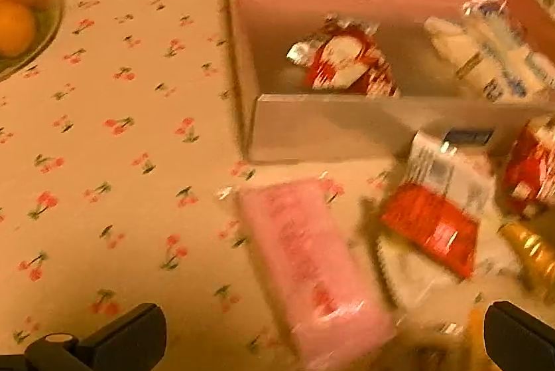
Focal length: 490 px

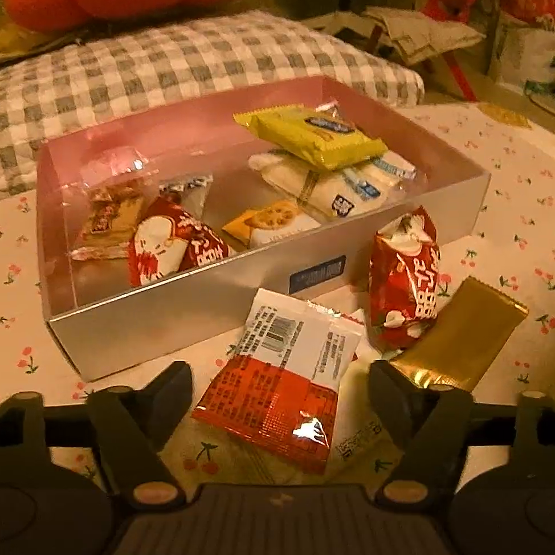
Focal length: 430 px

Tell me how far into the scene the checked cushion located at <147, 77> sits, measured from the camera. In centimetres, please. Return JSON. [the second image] {"result_cm": 33.5}
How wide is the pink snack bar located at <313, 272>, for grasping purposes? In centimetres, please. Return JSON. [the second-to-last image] {"result_cm": 3.8}
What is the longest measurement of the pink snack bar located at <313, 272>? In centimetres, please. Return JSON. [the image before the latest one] {"result_cm": 8.6}
